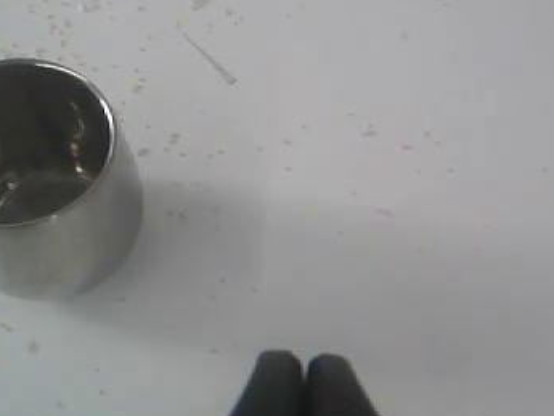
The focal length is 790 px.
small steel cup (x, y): column 23, row 175
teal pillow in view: no
